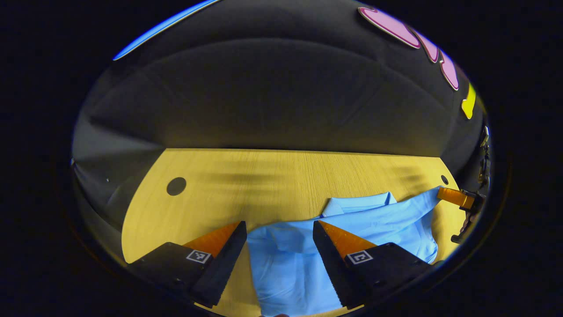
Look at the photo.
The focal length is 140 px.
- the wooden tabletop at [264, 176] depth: 28.5 cm
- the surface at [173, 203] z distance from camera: 21.2 cm
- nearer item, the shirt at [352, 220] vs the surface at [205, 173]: the shirt at [352, 220]
